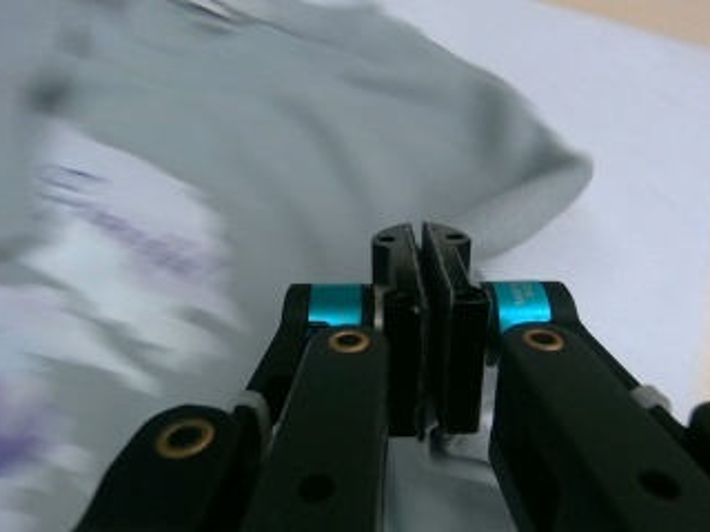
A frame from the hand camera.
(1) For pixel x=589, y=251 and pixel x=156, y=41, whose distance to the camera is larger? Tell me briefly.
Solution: My answer is pixel x=156, y=41.
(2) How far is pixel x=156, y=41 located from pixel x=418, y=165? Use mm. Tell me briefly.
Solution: Somewhere around 159 millimetres.
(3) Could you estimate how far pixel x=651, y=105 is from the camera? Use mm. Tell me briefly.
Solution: Approximately 231 millimetres.
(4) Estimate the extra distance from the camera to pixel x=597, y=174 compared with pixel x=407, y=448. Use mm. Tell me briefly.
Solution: Just about 68 millimetres.
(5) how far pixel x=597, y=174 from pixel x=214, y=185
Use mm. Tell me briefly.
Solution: ~166 millimetres
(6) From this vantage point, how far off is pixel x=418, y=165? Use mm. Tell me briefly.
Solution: Around 204 millimetres.
